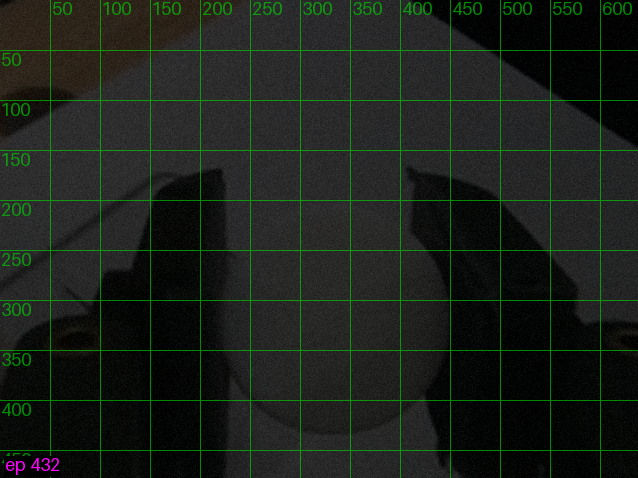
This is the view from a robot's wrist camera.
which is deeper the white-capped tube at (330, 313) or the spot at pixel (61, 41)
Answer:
the spot at pixel (61, 41)
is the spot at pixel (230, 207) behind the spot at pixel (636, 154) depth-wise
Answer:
no
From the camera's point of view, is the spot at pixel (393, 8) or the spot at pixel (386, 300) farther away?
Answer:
the spot at pixel (393, 8)
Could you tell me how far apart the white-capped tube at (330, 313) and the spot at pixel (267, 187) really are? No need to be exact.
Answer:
around 0.27 metres
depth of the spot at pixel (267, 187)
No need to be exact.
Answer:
around 0.36 metres
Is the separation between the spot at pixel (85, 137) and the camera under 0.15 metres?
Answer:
no
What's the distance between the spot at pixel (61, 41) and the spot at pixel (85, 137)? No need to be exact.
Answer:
around 0.10 metres
